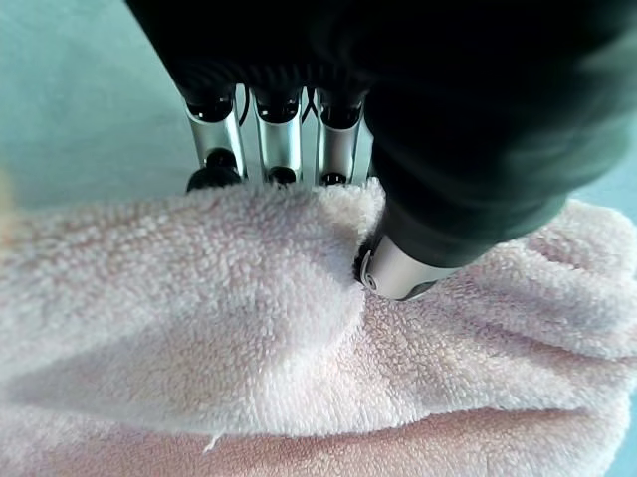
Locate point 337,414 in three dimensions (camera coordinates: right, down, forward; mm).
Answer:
(4, 52, 102)

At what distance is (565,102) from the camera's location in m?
0.045

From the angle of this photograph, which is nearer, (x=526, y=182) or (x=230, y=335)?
(x=526, y=182)

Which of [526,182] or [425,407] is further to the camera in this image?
[425,407]

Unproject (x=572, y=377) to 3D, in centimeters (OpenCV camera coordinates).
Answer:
(7.9, 3.8, 9.9)

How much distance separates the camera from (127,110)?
133 millimetres

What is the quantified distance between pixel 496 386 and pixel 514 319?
0.022m

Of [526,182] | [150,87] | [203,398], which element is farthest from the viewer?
[150,87]

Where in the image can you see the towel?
(249, 329)

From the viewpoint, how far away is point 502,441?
10.0 centimetres

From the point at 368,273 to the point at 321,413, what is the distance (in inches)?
1.96

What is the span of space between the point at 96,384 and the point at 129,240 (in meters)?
0.053

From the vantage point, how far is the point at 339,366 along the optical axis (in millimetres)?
104

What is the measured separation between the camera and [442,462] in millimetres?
100

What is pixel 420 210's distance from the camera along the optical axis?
0.068m

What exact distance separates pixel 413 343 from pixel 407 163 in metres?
0.066

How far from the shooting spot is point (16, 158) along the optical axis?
129 millimetres

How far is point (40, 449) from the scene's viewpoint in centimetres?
11.3
